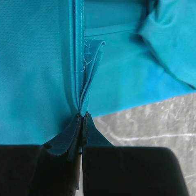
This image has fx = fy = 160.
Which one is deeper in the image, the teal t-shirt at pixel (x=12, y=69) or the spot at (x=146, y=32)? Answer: spot at (x=146, y=32)
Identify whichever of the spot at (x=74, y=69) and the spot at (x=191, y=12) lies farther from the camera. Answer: spot at (x=191, y=12)
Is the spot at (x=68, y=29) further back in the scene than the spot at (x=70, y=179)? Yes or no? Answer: Yes.
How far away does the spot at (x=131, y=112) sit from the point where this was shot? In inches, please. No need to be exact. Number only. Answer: 9
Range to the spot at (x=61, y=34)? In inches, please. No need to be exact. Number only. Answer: 6
